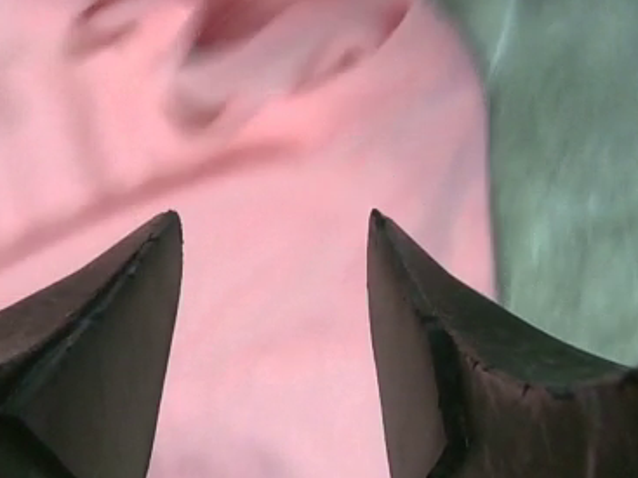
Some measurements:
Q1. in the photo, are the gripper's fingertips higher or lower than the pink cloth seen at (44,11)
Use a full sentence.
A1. The gripper's fingertips are lower in the photo.

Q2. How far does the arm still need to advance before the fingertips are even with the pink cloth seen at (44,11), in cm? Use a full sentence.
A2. Along where the gripper points, the separation between its tips and the pink cloth seen at (44,11) is 9 cm.

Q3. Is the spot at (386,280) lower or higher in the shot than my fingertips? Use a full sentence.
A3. The spot at (386,280) is lower in the shot.

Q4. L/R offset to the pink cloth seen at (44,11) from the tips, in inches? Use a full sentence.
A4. With respect to the gripper tips, the lateral displacement of the pink cloth seen at (44,11) is 3 in left.

